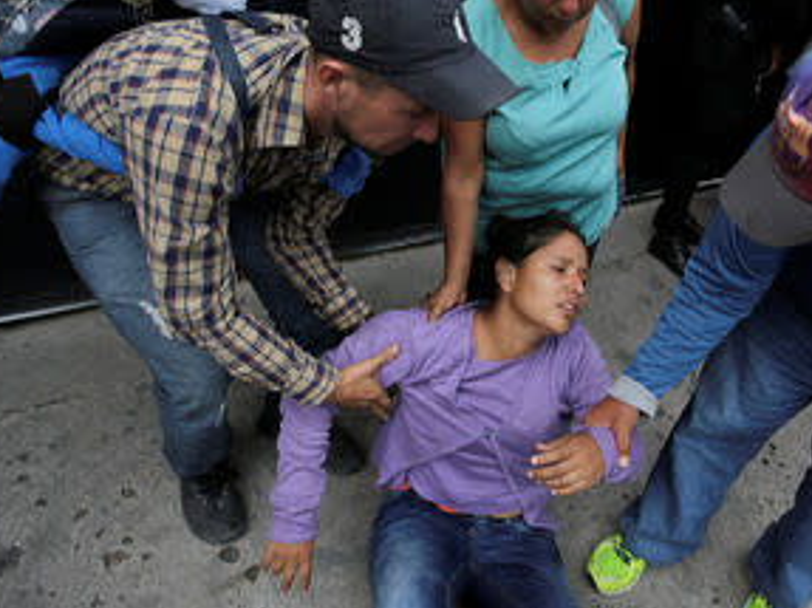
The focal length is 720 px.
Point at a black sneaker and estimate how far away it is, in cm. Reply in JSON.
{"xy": [338, 445], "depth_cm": 129.4}
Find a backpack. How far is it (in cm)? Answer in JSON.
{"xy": [66, 24], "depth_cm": 83.1}
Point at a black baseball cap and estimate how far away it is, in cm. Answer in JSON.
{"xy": [406, 29], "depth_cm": 73.7}
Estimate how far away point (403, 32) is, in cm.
73.8
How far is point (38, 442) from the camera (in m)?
1.240
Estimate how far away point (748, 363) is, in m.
1.017
